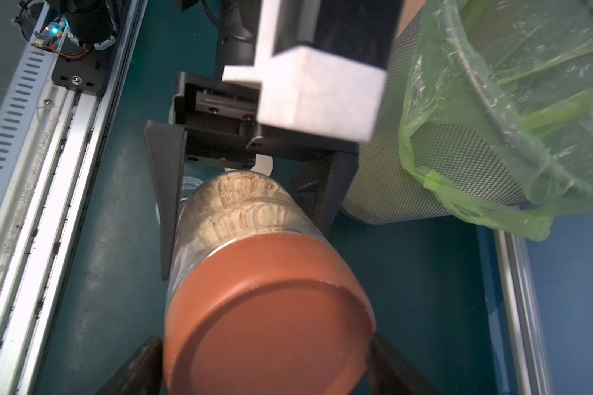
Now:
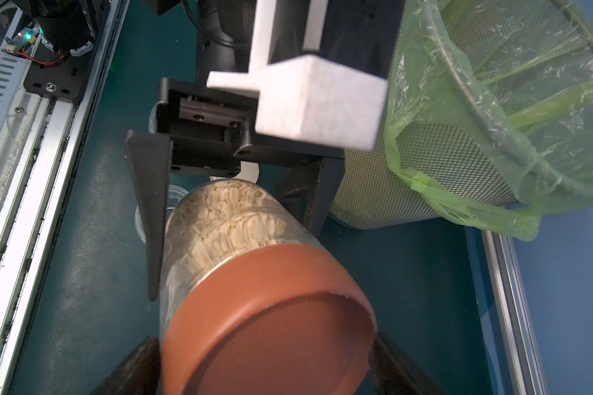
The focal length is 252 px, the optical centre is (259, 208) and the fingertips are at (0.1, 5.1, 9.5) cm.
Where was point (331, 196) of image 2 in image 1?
[343, 191]
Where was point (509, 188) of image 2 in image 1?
[521, 189]
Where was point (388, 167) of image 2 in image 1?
[401, 164]
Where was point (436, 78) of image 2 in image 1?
[452, 80]
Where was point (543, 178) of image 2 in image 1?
[555, 180]
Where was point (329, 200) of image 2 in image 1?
[341, 195]
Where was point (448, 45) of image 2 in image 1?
[465, 48]
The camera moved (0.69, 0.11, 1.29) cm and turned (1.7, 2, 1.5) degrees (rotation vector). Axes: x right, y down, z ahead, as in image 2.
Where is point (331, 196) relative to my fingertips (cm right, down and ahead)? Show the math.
Match in image 1: (343, 191)
Lens distortion: small
Corrected for the turn = (343, 191) rotated by (-1.7, -2, -1.5) degrees = (333, 197)
Disparity in x = 333 - 331 = 2 px, too small to triangulate
Depth ≈ 16.0 cm
Right of the camera = (x - centre x) × depth / focal length = (331 - 259) × 16.0 / 252 = 4.6 cm
Down from the camera = (y - centre y) × depth / focal length = (196 - 208) × 16.0 / 252 = -0.8 cm
Offset = (right, down, depth) - fingertips = (4.6, -0.8, 16.0) - (0.1, 5.1, 9.5) = (4.5, -5.9, 6.5) cm
Would the fingertips close on that exact spot? no
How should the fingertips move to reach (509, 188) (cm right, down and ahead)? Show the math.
Match in image 1: (521, 189)
Lens distortion: small
Corrected for the turn = (521, 189) rotated by (-1.7, -2, -1.5) degrees = (502, 191)
Disparity in x = 502 - 509 = -7 px, too small to triangulate
Depth ≈ 20.9 cm
Right of the camera ≈ 20.8 cm
Down from the camera ≈ -1.5 cm
Offset = (right, down, depth) - fingertips = (20.8, -1.5, 20.9) - (0.1, 5.1, 9.5) = (20.7, -6.6, 11.4) cm
Would the fingertips close on that exact spot? no
